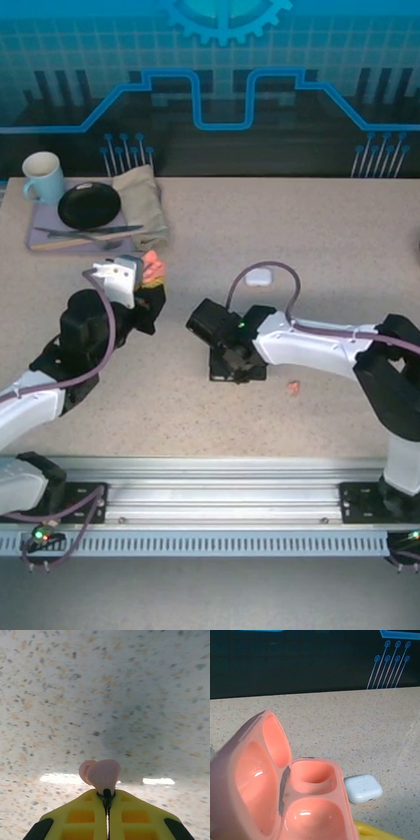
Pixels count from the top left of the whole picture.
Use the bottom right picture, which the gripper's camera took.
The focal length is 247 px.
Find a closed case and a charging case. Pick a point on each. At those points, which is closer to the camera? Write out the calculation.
Closed case: pixel (362, 788), depth ~ 36.9 cm
Charging case: pixel (296, 814), depth ~ 6.9 cm
Depths: 6.9 < 36.9
Answer: charging case
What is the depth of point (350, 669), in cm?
63.4
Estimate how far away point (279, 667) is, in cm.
54.7
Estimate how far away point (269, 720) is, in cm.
8.3
